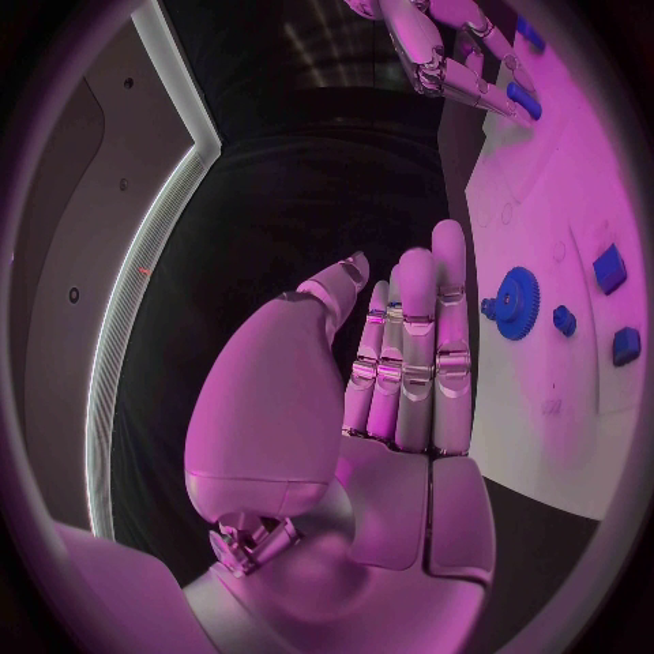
Prompt: How far away from the viewer does the spot at 438,215 sit? Report lengths in cm. Answer in JSON.
Response: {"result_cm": 64.6}

Prompt: So how far away from us is the spot at 470,175 in this picture? Report lengths in cm. Answer in JSON.
Response: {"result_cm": 25.0}

Prompt: How long would a straight line from the spot at 470,175 to the spot at 346,222 be? Report lengths in cm. Answer in JSON.
Response: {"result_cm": 49.9}

Prompt: I'd like the distance from the camera to the spot at 326,142. Report lengths in cm. Answer in JSON.
Response: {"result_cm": 84.4}

Prompt: Depth estimate for the spot at 346,222, please. Report lengths in cm. Answer in JSON.
Response: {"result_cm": 69.4}

Prompt: the spot at 491,304 or the spot at 431,200 nearer to camera
Answer in JSON.
Response: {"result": "spot at 491,304"}

Prompt: What's the depth of the spot at 339,131 in this frame? Report lengths in cm. Answer in JSON.
Response: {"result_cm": 85.7}

